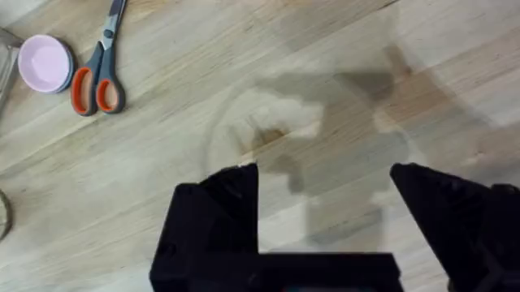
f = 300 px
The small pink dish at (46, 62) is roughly 0.086 m across.
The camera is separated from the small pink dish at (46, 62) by 0.422 m.
